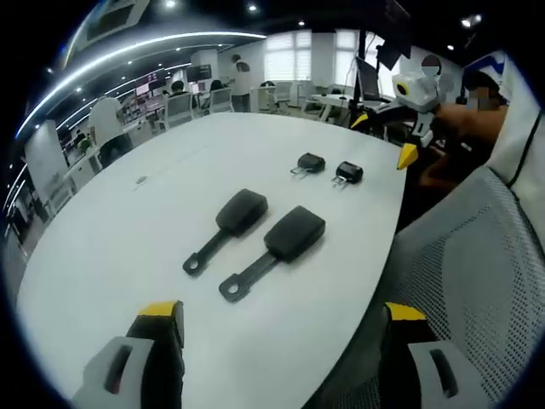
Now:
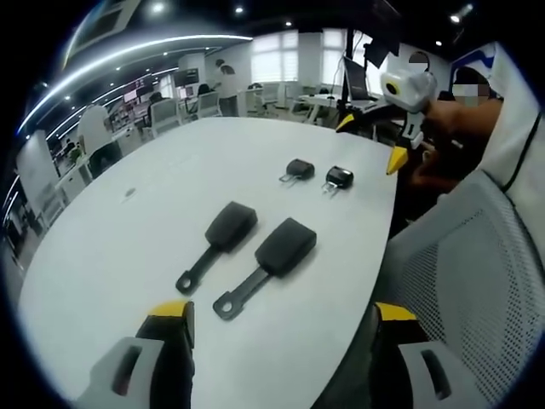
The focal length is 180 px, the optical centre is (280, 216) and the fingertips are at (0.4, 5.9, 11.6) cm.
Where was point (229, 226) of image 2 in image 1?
[239, 211]
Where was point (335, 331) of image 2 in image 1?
[341, 319]
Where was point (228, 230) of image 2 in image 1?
[238, 215]
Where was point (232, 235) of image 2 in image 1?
[242, 220]
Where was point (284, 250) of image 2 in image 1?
[293, 236]
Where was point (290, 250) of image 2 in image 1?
[298, 237]
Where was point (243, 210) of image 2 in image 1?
[255, 197]
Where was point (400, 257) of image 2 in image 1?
[407, 251]
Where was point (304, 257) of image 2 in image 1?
[312, 244]
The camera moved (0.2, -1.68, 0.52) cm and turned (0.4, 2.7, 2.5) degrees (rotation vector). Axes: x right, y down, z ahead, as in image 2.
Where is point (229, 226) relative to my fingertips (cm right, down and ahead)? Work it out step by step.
Match in image 1: (239, 211)
Lens distortion: small
Corrected for the turn = (239, 211) rotated by (-0.4, -2.7, -2.5) degrees = (230, 214)
Shift in y = 214 - 226 = -12 px
Pixels from centre = 214 - 216 = -2 px
Depth = (focal length × move down - pixels from centre × move ahead) / shift = (180 × (-1.68) - (-2) × 0.52) / (-12) = (-302.4 - (-1.04)) / (-12) = -301.36 / (-12) = 25.1 cm
Right of the camera ≈ -7.3 cm
Down from the camera ≈ 1.3 cm
From the fingertips = (right, down, depth) - fingertips = (-7.3, 1.3, 25.1) - (0.4, 5.9, 11.6) = (-7.7, -4.6, 13.5) cm
Between the fingers? no
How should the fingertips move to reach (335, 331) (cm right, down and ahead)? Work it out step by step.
Match in image 1: (341, 319)
Lens distortion: too large to triangulate
Estimated depth ≈ 16.4 cm
Right of the camera ≈ 6.1 cm
Down from the camera ≈ 12.6 cm
From the fingertips = (right, down, depth) - fingertips = (6.1, 12.6, 16.4) - (0.4, 5.9, 11.6) = (5.7, 6.7, 4.8) cm
Between the fingers? no
